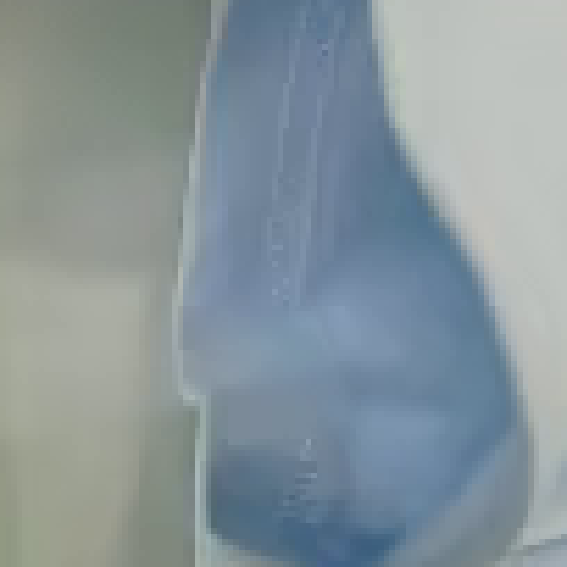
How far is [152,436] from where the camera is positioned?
21.9 centimetres

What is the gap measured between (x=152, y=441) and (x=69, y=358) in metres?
0.021

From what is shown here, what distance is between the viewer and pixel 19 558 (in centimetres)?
21.4

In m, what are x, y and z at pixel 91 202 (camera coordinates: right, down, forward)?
(-0.029, -0.012, 0.204)

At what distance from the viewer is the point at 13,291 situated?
0.662ft

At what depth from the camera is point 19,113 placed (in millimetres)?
195

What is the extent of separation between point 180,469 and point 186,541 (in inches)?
0.57

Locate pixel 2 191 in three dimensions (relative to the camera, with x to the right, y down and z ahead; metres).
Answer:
(-0.040, -0.013, 0.197)

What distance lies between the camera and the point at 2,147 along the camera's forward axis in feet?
0.641

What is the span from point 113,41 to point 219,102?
0.019m

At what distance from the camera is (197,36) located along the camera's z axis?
204mm

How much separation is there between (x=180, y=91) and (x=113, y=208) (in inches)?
0.79

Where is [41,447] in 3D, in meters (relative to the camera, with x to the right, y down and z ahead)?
(-0.038, 0.026, 0.211)

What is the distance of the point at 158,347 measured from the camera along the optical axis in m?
0.215

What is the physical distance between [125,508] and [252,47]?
77mm

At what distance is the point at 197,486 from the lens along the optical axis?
8.76 inches

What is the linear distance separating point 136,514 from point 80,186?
5.6 cm

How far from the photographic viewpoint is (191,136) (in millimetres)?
208
